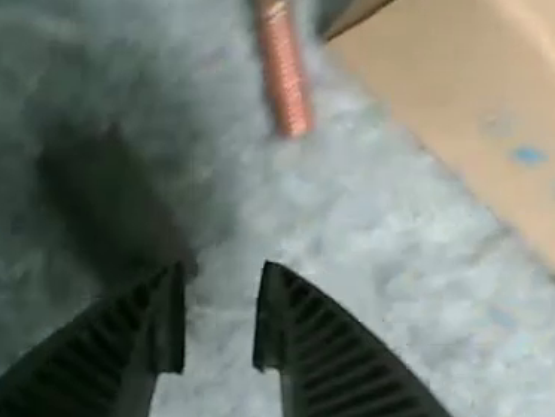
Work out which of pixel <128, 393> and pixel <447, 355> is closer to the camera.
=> pixel <128, 393>
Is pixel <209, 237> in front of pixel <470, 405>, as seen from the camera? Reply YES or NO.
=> YES
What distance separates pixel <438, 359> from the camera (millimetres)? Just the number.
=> 164
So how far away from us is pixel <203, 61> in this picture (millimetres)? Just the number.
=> 147
